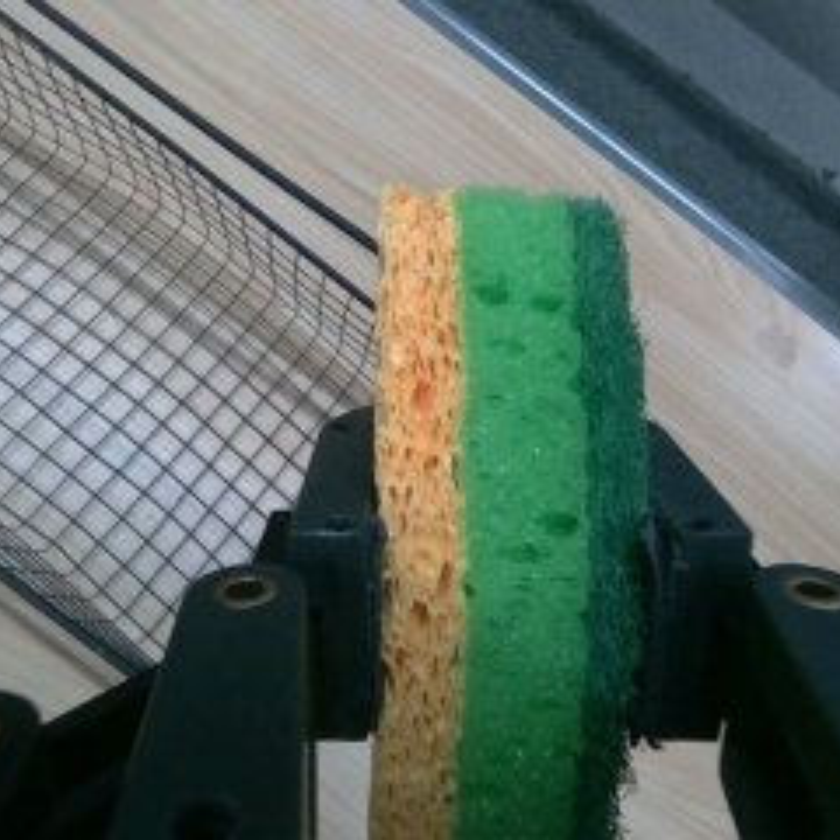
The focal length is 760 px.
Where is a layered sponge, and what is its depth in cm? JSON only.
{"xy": [512, 369], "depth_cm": 8.1}
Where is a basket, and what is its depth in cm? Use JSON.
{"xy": [85, 407], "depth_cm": 31.2}
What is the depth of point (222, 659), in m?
0.063
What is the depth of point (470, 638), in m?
0.076
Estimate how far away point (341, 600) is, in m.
0.077
